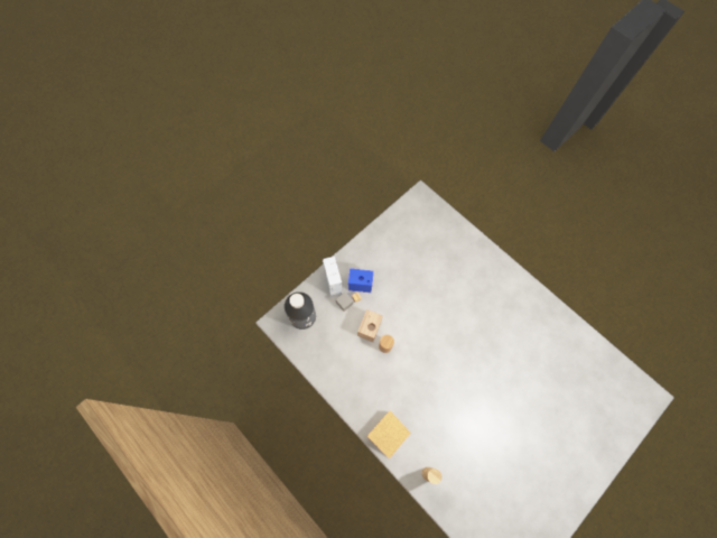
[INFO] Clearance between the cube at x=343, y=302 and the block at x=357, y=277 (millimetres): 15
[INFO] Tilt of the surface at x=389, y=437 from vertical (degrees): 62
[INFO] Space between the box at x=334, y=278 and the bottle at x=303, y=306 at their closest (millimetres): 55
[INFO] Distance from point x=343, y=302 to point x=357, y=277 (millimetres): 73
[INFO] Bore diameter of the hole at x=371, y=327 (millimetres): 21
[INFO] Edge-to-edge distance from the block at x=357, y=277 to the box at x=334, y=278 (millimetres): 18
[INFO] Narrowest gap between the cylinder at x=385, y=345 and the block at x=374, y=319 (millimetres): 15
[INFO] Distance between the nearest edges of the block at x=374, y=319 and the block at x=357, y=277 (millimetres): 60
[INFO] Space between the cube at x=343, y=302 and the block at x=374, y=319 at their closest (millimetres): 43
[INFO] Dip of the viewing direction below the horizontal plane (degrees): 69
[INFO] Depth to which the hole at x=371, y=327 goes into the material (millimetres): 22
